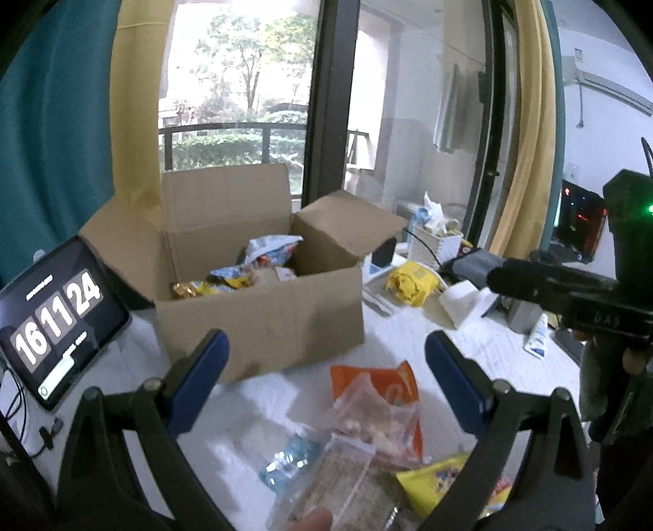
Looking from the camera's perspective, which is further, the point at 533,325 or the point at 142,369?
the point at 533,325

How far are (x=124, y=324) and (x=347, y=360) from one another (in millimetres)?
366

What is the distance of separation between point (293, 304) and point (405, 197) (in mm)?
650

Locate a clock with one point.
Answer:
(53, 323)

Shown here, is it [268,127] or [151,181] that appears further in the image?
[268,127]

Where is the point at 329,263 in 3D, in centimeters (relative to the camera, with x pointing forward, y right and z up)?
(41.1, 0.9, 0.1)

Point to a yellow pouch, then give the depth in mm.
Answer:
(408,282), 422 mm

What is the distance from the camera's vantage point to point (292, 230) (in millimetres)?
519

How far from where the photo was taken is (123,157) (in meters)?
0.26

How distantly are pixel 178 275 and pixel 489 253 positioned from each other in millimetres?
725

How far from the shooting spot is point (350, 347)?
0.34 meters

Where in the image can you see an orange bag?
[380, 388]

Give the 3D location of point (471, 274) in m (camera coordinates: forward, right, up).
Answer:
(0.484, 0.324, -0.024)

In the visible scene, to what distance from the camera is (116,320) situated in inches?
11.52

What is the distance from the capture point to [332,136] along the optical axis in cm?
47.7

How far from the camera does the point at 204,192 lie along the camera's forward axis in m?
0.42

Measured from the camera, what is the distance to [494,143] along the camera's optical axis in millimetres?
812

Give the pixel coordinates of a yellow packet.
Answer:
(441, 478)

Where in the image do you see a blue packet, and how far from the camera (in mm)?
[290, 462], 202 mm

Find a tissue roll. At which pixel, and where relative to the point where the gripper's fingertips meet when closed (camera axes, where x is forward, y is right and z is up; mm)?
(465,302), offset (246, 242, -32)

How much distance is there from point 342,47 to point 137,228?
1.687 ft

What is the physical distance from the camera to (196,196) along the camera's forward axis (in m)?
0.41

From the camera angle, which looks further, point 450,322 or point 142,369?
point 450,322
